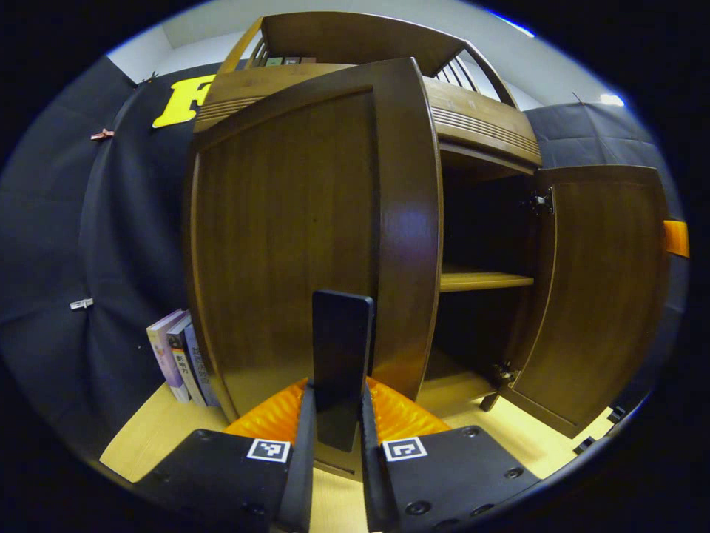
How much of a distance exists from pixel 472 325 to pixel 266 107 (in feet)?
2.104

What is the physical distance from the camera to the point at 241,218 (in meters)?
0.196

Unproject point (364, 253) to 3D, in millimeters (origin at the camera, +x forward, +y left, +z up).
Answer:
(146, -6, 9)

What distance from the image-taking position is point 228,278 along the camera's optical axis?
8.51 inches

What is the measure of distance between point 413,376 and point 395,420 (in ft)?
0.220

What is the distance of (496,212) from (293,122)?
0.468 metres

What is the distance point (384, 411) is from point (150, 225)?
0.823 meters

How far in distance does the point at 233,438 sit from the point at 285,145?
207 mm

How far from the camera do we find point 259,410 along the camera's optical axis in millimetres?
85

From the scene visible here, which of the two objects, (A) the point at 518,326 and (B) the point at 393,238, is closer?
(B) the point at 393,238

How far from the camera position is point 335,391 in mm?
107

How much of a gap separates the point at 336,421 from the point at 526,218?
1.539ft

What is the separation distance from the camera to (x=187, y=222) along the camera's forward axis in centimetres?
22.6

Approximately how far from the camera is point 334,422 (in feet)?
0.358

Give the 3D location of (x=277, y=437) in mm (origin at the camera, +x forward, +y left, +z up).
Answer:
(65, 28, -76)

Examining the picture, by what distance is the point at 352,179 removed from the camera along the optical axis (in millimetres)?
141

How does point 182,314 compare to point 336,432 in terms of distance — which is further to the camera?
point 182,314

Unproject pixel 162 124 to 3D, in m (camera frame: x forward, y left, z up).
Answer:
(0.464, 0.650, 0.579)

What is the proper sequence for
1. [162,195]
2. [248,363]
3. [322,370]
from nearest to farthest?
[322,370] < [248,363] < [162,195]

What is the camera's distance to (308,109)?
0.142 m

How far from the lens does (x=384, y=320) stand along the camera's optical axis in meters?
0.145

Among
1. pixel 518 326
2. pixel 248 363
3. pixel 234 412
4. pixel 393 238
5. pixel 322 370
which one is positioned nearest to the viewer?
pixel 322 370

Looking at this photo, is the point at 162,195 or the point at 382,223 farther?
the point at 162,195
